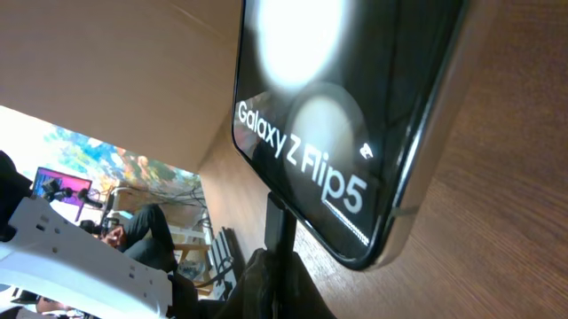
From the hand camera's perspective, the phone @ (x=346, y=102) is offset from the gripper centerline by 2.3 in up.
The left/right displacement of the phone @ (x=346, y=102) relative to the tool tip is 0.5 in to the right.
